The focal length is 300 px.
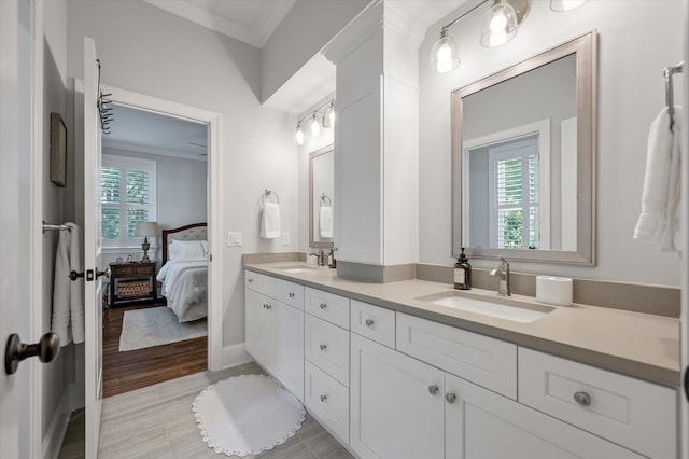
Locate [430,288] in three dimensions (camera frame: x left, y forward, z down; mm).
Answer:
(-449, 1584, 308)

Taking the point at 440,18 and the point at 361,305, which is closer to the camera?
the point at 361,305

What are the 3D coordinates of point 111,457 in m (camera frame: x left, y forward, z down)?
(1.24, 1.60, 1.21)

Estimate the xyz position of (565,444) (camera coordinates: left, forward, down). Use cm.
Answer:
(-57, 78, 56)

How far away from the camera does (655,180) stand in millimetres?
731

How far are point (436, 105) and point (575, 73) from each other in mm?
676

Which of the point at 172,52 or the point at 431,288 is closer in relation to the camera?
the point at 431,288

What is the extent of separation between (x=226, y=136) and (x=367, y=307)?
2.08m

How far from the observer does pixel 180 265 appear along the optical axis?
4.44 m

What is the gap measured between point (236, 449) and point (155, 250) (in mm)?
4908

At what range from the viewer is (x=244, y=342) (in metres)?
2.76

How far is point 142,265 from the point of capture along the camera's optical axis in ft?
16.3

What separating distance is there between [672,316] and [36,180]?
7.51 feet

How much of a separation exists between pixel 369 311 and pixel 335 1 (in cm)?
193

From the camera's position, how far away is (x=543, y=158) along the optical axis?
1353 mm

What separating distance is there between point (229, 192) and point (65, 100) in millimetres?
1186

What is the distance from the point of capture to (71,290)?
167cm

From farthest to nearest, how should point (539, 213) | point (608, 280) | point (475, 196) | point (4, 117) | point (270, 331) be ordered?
point (270, 331)
point (475, 196)
point (539, 213)
point (608, 280)
point (4, 117)

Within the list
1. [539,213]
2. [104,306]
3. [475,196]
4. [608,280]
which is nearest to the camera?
[608,280]

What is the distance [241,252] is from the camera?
277 cm

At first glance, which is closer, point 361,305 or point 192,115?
point 361,305

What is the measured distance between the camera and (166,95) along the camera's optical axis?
2.39m

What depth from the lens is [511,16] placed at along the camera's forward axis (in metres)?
1.25
